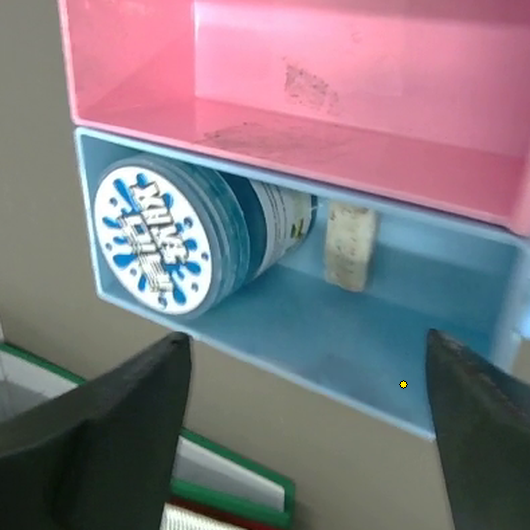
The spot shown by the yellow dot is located 4.7 cm from the end effector's fingertips.
